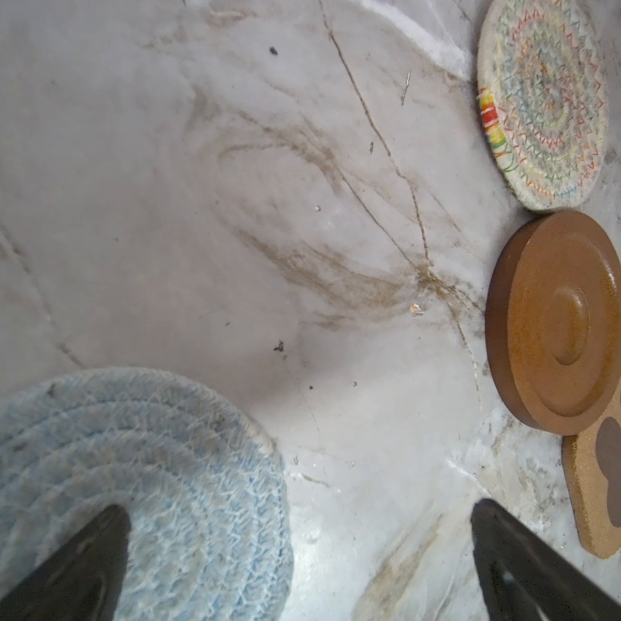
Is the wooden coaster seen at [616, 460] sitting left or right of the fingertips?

Right

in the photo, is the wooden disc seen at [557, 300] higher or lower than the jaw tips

Higher

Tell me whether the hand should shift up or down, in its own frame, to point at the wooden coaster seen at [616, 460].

Down

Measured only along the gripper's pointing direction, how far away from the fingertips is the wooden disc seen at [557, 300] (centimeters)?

10.9 cm

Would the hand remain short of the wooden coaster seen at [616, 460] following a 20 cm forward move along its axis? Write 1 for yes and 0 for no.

0

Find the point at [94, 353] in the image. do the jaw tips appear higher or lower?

Lower

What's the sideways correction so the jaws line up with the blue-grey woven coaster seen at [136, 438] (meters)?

Left 0.045 m

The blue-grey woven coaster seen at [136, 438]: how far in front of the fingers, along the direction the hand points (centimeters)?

1.5 cm

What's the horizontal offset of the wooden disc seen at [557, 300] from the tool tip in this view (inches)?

Right 5.6 in

